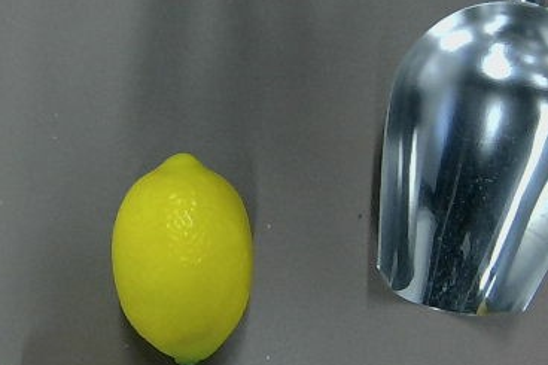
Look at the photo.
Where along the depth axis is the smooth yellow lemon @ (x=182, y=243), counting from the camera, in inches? 11.4 inches
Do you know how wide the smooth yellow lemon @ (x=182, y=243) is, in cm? 7.0 centimeters
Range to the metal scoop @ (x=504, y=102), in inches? 12.6 inches
